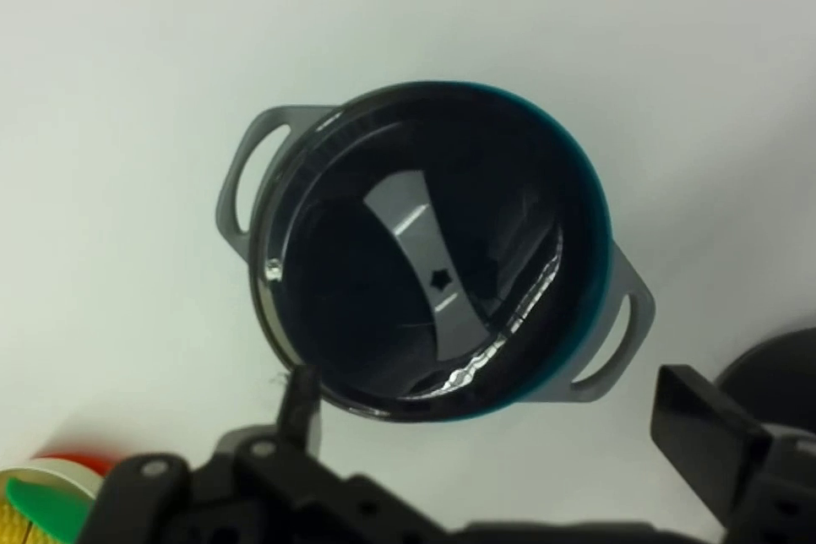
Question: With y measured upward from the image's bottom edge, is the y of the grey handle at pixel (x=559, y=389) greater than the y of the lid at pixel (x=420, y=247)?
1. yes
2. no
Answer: 2

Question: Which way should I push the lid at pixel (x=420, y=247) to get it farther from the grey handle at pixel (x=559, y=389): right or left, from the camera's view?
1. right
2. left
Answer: 2

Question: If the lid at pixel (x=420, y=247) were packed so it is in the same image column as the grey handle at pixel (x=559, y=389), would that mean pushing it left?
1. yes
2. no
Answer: 2

